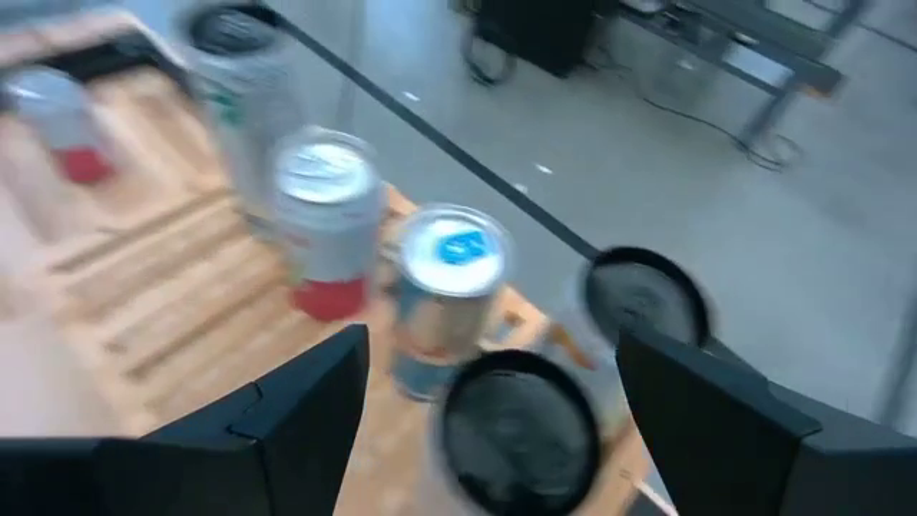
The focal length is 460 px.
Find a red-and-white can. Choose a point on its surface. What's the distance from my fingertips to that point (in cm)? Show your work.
Where the fingertips would meet: pixel (499, 339), depth ≈ 10.9 cm
Red-and-white can: pixel (330, 195), depth ≈ 23.6 cm
Ahead = object depth − fingertip depth = 23.6 − 10.9 = 12.7 cm
Right of the fingertips ≈ -7.4 cm
Down from the fingertips ≈ -5.2 cm
Distance = √(ahead² + right² + down²) = √(12.7² + (-7.4)² + (-5.2)²) = 15.6 cm
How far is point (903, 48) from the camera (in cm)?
338.5
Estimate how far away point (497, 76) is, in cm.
232.6
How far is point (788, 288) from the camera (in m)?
1.820
